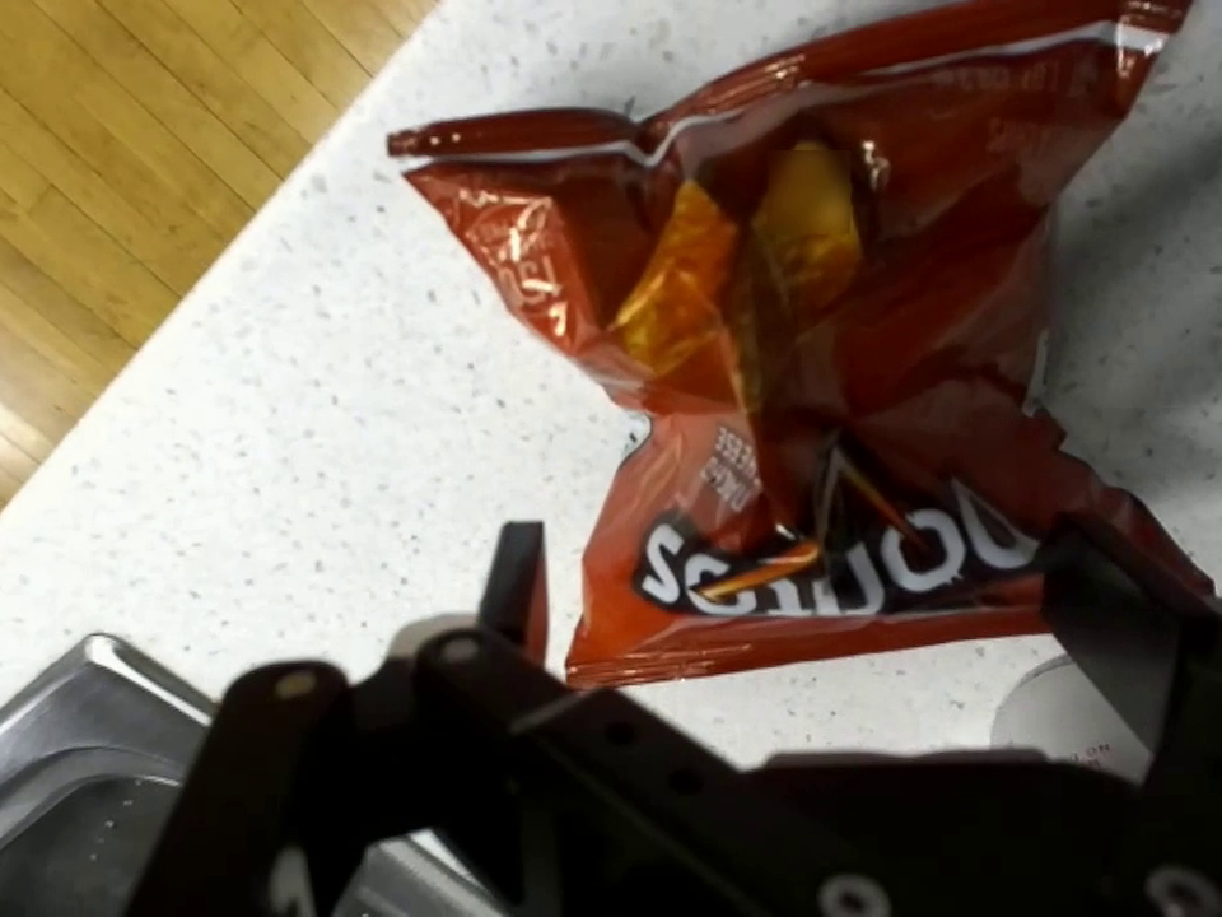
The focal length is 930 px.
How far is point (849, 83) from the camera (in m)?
0.156
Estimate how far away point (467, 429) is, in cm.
22.8
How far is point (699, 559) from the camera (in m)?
0.161
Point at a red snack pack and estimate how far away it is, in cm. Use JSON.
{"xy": [763, 250], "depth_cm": 14.9}
